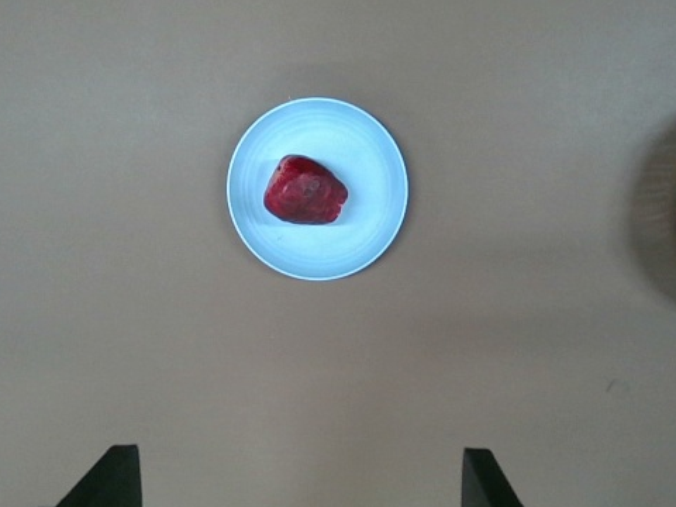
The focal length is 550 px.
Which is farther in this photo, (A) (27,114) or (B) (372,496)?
(B) (372,496)

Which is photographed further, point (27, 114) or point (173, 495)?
point (173, 495)

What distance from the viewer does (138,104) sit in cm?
61.7

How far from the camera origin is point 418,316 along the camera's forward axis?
0.65 metres

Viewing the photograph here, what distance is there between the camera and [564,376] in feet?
2.14

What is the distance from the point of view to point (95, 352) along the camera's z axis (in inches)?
26.15

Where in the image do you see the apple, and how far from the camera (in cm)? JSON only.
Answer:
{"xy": [304, 190], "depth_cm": 55.9}

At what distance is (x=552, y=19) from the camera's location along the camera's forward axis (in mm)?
591

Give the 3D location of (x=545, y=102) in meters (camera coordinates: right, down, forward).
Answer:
(0.228, -0.166, 0.605)

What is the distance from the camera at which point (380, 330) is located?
25.59 inches

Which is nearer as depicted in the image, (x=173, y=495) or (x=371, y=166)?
(x=371, y=166)

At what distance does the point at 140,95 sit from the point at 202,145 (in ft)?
0.29

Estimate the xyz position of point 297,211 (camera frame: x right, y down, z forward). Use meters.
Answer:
(-0.042, -0.043, 0.572)

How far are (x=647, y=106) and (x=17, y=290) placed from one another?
75.9 cm

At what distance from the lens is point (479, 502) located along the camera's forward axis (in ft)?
0.42

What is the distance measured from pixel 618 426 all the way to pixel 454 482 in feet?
0.70

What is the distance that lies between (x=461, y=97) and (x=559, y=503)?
514 mm

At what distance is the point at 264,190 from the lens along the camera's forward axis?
623mm
